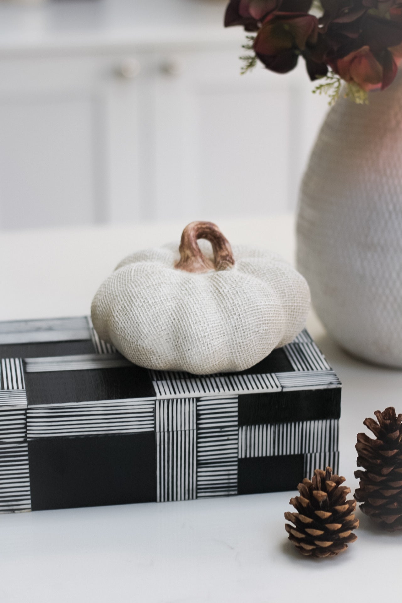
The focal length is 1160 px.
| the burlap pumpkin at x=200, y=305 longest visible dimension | 0.16 meters |
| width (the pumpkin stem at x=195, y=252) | 0.04 meters |
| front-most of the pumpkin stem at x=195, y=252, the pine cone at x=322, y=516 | The pine cone |
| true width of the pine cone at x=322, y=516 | 0.05 meters |
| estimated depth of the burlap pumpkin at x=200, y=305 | 0.82 meters |
